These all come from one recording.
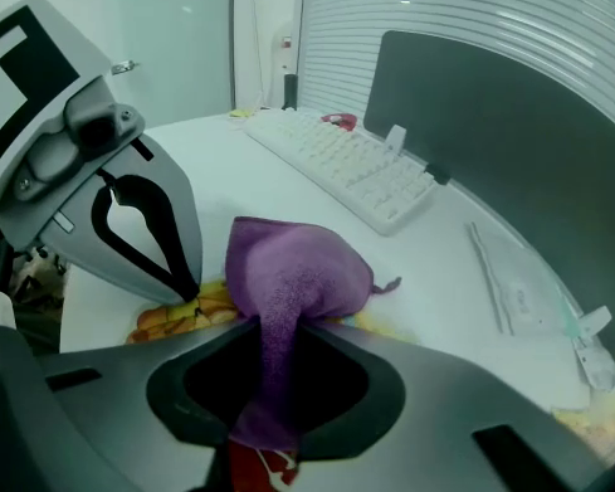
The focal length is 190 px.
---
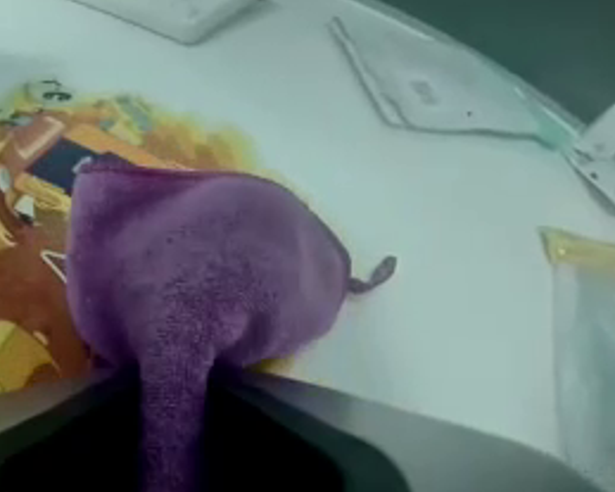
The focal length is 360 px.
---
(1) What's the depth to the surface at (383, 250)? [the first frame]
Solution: That's 19.6 cm.
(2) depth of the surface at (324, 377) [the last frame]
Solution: I'd say 14.7 cm.
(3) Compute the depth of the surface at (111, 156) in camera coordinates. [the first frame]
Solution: Its depth is about 6.5 cm.
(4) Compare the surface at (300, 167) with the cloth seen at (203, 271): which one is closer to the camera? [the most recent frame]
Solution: The cloth seen at (203, 271) is the nearer one.
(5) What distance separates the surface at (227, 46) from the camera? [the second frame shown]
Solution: The surface at (227, 46) sits about 26.2 cm away.
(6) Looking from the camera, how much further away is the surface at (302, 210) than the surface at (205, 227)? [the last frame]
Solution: by 2.0 cm
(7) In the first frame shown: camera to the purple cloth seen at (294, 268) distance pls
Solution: Maybe 11.9 cm.
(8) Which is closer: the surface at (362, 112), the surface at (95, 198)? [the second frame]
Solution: The surface at (95, 198) is closest.
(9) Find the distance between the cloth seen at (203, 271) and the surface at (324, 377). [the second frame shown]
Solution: Just about 6.7 cm.
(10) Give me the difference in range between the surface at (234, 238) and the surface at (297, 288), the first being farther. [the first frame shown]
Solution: Looks like 2.9 cm.
